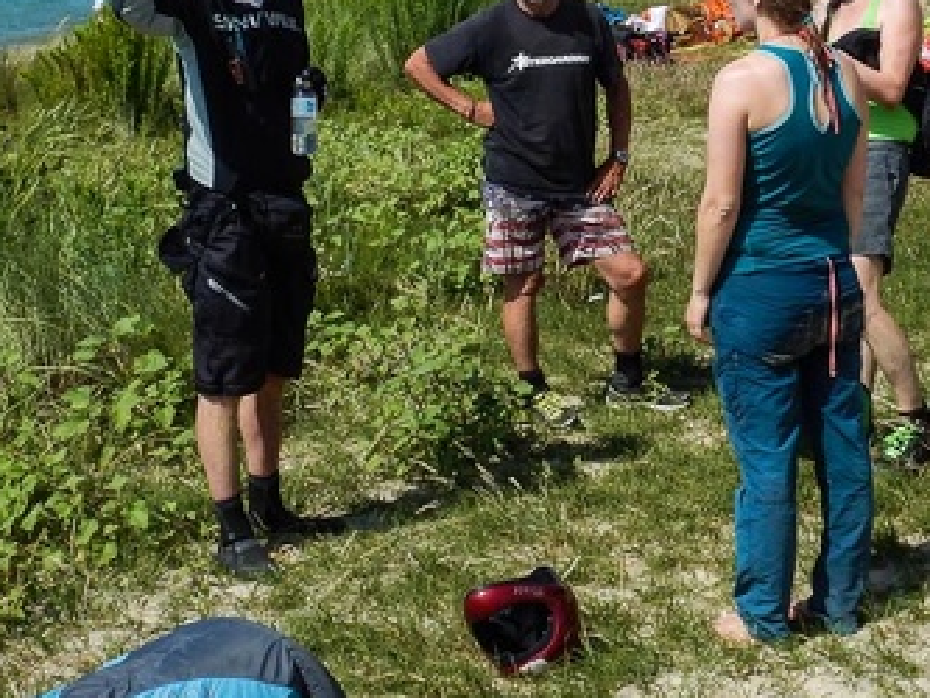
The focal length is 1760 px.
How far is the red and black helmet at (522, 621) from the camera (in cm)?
448.8
